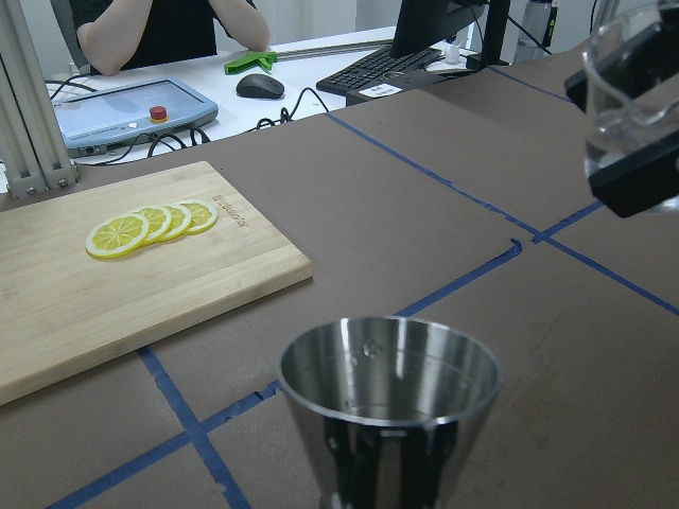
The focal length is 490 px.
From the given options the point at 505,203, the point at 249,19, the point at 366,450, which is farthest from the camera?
the point at 249,19

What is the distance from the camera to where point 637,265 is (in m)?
0.49

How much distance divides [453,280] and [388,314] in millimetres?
81

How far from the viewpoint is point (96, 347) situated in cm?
36.2

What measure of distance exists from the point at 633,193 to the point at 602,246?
0.40 metres

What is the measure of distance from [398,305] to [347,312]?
46mm

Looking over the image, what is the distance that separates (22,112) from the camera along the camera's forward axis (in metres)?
0.50

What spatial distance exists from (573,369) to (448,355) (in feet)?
0.99

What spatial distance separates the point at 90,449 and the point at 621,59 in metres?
0.35

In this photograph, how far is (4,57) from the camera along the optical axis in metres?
0.46

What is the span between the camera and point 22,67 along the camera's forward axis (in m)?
0.48

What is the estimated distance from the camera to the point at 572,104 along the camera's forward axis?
0.84m

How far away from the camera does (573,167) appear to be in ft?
2.16

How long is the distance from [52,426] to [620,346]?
43.0 cm

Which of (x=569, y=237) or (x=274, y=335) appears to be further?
(x=569, y=237)

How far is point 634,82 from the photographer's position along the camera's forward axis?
178mm

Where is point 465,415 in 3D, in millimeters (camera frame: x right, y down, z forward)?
(25, 31, 97)

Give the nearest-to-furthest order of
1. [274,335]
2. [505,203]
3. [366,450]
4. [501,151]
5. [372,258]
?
[366,450] < [274,335] < [372,258] < [505,203] < [501,151]

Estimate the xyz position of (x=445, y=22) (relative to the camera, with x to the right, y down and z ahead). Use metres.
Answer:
(0.209, -0.468, 0.984)

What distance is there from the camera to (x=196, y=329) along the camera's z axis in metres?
0.40

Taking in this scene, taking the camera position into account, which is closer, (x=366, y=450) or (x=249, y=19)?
(x=366, y=450)

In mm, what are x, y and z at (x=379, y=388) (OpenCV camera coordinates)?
(11, 36, 134)

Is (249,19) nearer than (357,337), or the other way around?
(357,337)
